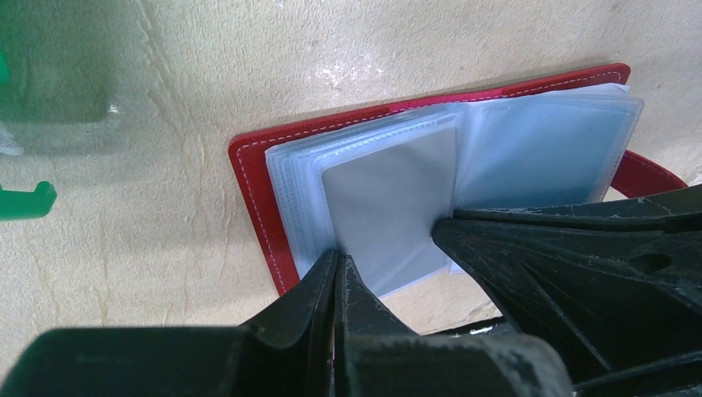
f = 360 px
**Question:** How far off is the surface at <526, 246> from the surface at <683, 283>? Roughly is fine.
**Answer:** 5 cm.

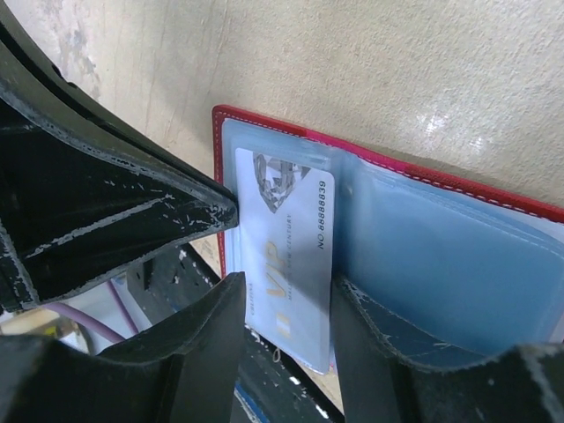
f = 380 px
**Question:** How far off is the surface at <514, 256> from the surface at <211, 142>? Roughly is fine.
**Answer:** 14 cm.

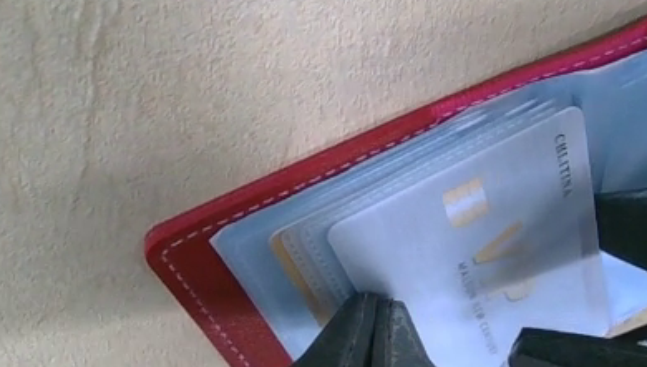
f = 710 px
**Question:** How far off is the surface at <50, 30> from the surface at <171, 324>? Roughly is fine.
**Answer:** 7 cm.

